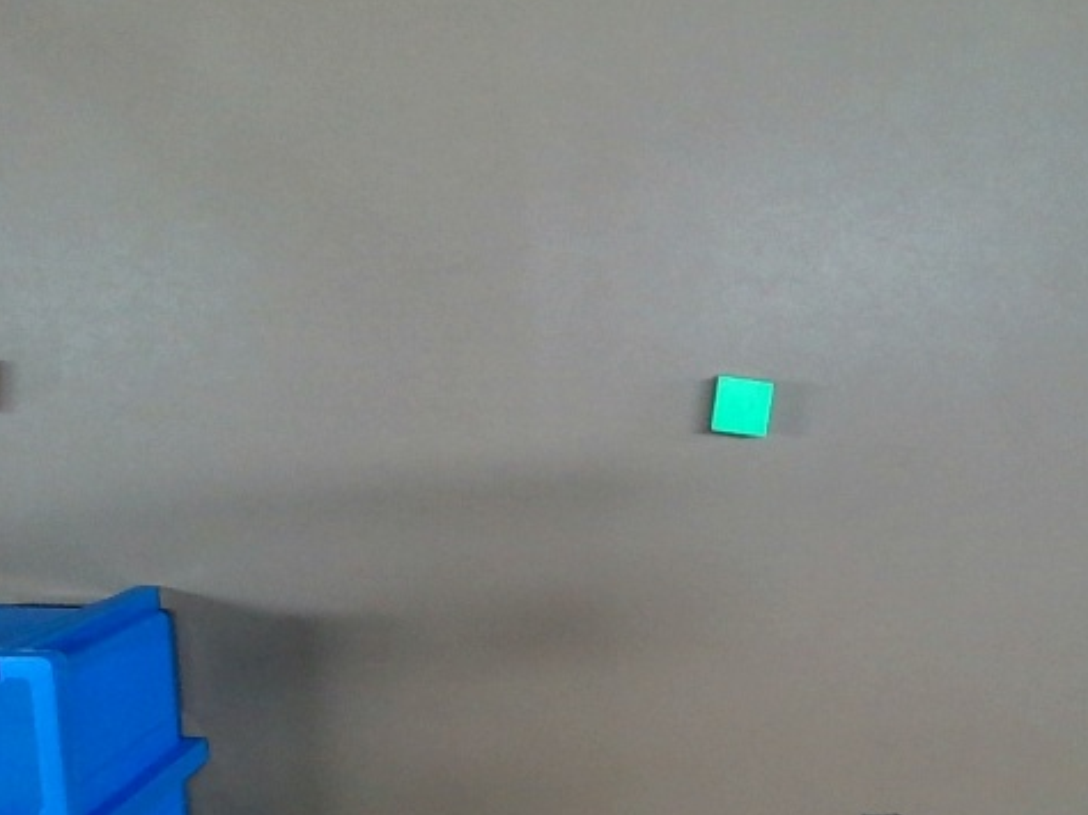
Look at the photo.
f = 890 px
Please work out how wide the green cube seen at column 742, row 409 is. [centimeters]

4.1 centimeters.

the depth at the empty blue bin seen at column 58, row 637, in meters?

0.532 meters.

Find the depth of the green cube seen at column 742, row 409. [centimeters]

56.6 centimeters.

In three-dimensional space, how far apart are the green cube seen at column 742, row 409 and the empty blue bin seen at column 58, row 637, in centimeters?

44.0 centimeters.

